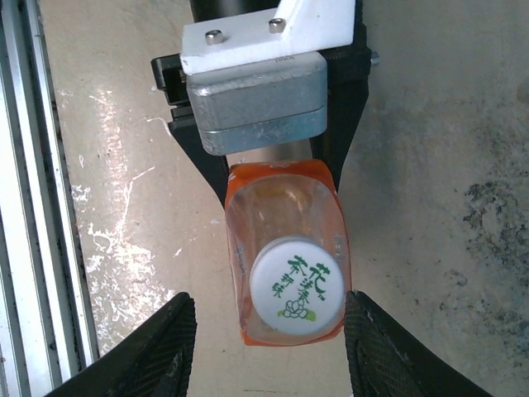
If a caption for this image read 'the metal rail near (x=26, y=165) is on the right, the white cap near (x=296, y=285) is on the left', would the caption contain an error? yes
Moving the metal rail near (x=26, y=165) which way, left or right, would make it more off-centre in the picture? left
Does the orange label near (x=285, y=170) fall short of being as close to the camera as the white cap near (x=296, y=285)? yes
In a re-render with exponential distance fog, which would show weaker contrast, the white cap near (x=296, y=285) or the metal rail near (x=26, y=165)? the metal rail
